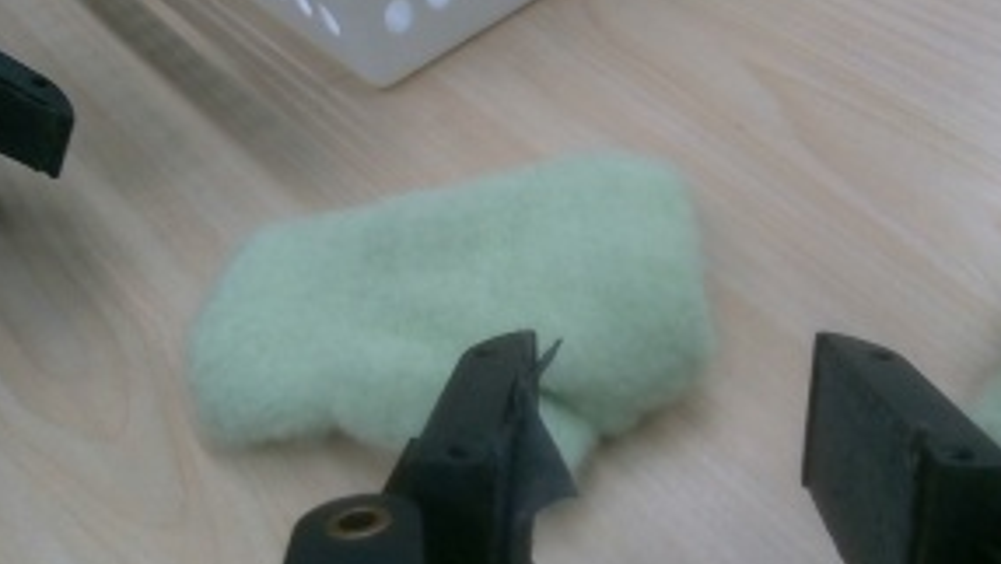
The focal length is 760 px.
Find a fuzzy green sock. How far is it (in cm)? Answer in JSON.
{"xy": [551, 246], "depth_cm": 16.6}
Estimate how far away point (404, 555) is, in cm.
6.4
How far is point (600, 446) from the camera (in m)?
0.166
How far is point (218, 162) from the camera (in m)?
0.223
